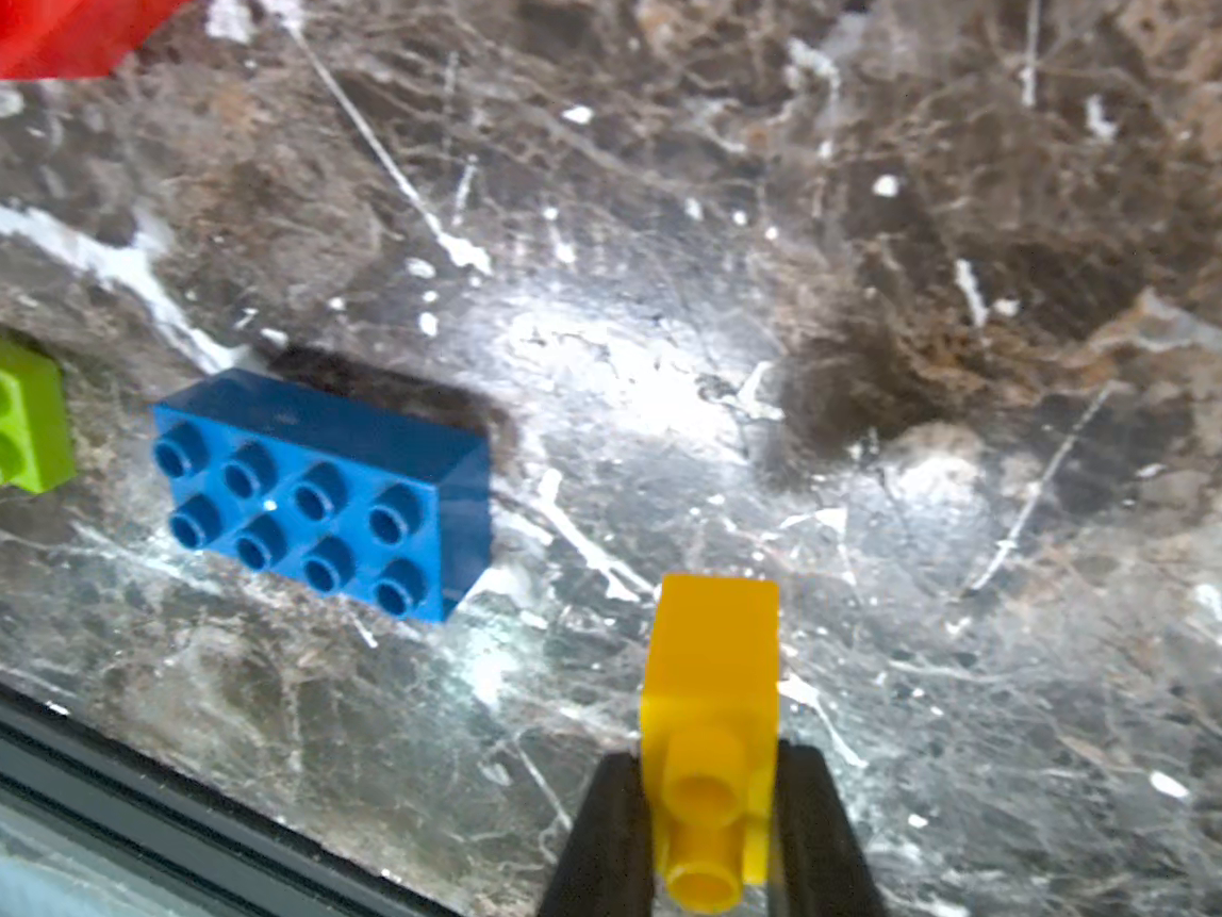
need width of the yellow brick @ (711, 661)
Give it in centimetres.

Approx. 1.5 cm.

